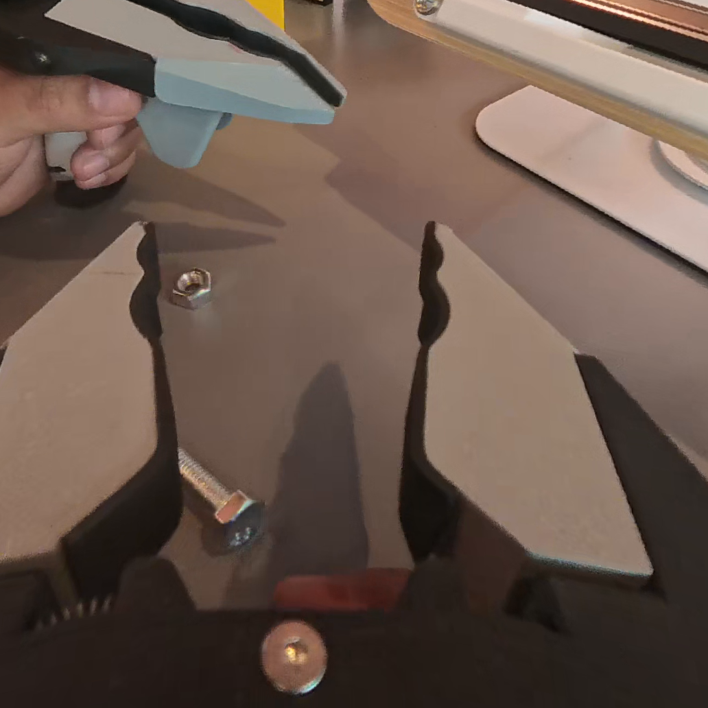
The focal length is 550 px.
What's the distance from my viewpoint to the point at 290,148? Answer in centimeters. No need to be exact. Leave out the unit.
29
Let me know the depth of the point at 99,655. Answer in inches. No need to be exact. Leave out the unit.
2
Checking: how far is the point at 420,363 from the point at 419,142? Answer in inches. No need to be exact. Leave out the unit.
9
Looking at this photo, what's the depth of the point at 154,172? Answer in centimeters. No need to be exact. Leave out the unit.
28
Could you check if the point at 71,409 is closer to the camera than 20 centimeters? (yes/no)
Yes.
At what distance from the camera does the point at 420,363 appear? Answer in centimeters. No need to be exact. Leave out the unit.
10
